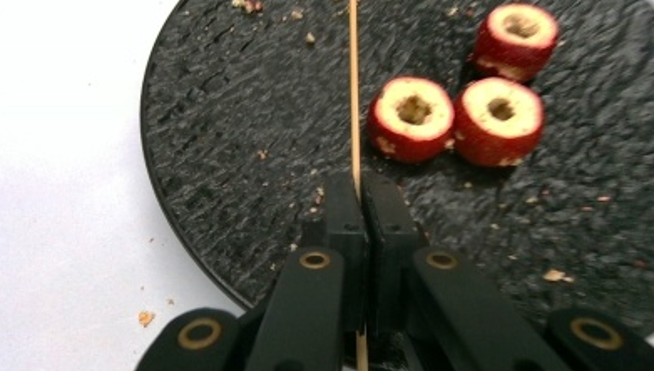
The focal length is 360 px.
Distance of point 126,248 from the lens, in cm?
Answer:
The camera is 12.8 cm from point 126,248.
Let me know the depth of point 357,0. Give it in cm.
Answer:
It's about 16.5 cm away.
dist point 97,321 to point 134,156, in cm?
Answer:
~6.2 cm
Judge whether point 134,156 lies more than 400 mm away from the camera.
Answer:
No
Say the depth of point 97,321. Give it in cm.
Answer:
11.7 cm or so.
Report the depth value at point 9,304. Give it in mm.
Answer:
Close to 118 mm.
